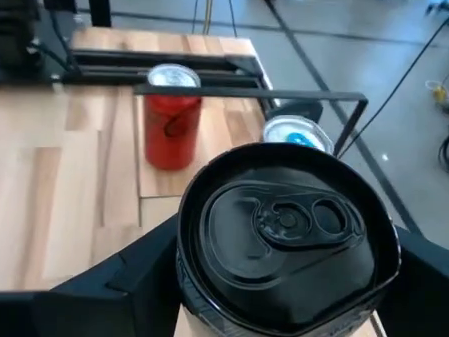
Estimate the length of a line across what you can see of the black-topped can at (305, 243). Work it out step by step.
Actual span ≈ 5.5 cm
Edges: (178, 245), (397, 243)
Span in pixels = √((397 - 178)² + (245 - 243)²) = 219 px
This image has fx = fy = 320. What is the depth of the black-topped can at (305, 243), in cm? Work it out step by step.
Depth = focal length × actual span / span in pixels = 320 × 5.5 / 219 = 8.0 cm
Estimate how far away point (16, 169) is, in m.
0.37
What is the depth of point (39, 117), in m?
0.43
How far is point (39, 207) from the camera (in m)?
0.35
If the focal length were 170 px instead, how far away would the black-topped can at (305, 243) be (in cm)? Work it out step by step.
Depth = focal length × actual span / span in pixels = 170 × 5.5 / 219 = 4.3 cm
